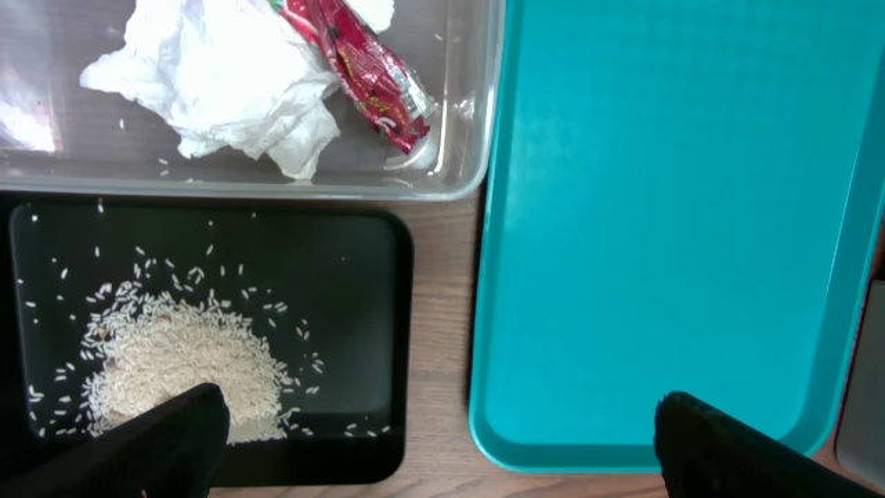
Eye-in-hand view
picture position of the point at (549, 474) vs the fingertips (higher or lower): lower
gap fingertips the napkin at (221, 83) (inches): 8.8
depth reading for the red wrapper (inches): 10.3
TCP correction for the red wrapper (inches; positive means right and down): [-1.8, -2.0]
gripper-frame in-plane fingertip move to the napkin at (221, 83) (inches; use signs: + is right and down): [-4.7, -1.9]
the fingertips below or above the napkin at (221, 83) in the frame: below
